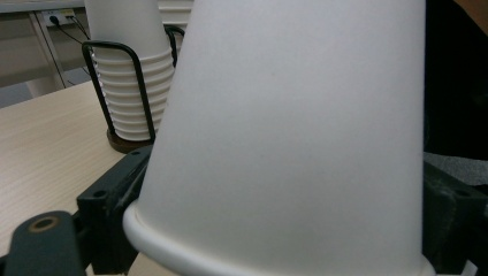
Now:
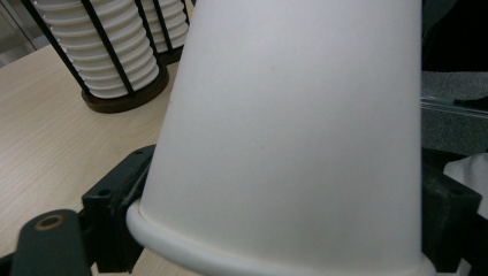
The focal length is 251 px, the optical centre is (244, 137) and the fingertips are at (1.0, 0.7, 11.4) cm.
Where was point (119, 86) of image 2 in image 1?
[143, 131]
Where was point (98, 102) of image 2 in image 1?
[121, 143]
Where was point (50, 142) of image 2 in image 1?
[69, 173]
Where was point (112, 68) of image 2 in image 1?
[142, 115]
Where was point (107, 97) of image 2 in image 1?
[130, 139]
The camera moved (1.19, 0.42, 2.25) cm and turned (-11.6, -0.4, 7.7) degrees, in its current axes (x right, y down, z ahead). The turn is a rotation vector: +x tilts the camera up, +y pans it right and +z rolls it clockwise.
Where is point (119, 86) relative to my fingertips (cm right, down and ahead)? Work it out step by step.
In image 1: (143, 131)
Lens distortion: small
With the camera's turn undone = (143, 131) rotated by (11.6, 0.4, -7.7) degrees = (140, 93)
Shift in x = 140 - 119 = 21 px
Pixels from centre = 140 - 244 = -104 px
Depth = (focal length * move right - pixels from centre * move ahead) / shift = (251 * 1.19 - (-104) * 2.25) / 21 = (298.69 - (-234)) / 21 = 532.69 / 21 = 25.4 cm
Right of the camera ~ -12.8 cm
Down from the camera ~ -5.2 cm
From the fingertips = (right, down, depth) - fingertips = (-12.8, -5.2, 25.4) - (1.0, 0.7, 11.4) = (-13.8, -5.9, 14.0) cm
Would closing now pinch that exact spot? no
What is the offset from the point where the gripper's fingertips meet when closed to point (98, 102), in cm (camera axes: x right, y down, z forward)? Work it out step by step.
In image 1: (121, 143)
Lens distortion: small
With the camera's turn undone = (121, 143) rotated by (11.6, 0.4, -7.7) degrees = (121, 109)
Shift in x = 121 - 98 = 23 px
Pixels from centre = 121 - 244 = -123 px
Depth = (focal length * move right - pixels from centre * move ahead) / shift = (251 * 1.19 - (-123) * 2.25) / 23 = (298.69 - (-276.75)) / 23 = 575.44 / 23 = 25.0 cm
Right of the camera ~ -14.7 cm
Down from the camera ~ -3.5 cm
From the fingertips = (right, down, depth) - fingertips = (-14.7, -3.5, 25.0) - (1.0, 0.7, 11.4) = (-15.7, -4.2, 13.6) cm
Would closing now pinch that exact spot? no
